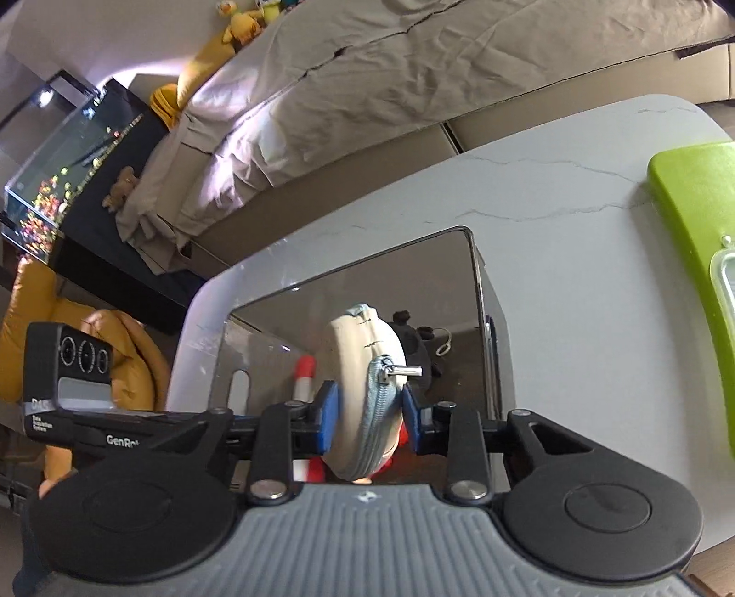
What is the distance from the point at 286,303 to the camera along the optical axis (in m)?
0.319

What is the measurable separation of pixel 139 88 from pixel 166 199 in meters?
0.967

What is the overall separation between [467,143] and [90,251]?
149.5cm

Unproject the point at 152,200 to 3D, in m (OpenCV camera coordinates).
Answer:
(-0.869, -0.432, 1.126)

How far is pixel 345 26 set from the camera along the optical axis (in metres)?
1.011

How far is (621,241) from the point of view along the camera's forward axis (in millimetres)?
296

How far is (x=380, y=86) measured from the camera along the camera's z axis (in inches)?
30.30

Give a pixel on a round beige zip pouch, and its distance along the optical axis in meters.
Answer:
(363, 368), 0.130 meters

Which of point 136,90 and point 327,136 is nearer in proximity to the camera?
point 327,136

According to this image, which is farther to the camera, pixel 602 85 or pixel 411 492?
pixel 602 85

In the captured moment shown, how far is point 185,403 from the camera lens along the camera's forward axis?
627 mm

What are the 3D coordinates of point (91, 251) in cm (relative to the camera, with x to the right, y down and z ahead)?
(-117.4, -23.9, 107.9)

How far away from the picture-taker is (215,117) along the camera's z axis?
136.0 centimetres

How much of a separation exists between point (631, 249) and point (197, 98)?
5.819ft

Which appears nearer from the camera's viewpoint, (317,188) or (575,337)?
(575,337)

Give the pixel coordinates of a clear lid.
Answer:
[726, 279]

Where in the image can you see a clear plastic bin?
(478, 276)

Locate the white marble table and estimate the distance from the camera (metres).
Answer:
(574, 193), 0.354 metres

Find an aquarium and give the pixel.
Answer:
(55, 161)

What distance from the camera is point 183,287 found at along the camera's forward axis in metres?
1.460

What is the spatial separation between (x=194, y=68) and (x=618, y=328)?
6.057 feet

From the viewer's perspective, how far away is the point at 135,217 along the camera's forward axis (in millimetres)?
1125

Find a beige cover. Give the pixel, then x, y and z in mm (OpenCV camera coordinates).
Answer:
(368,83), at (-1, -618, 793)
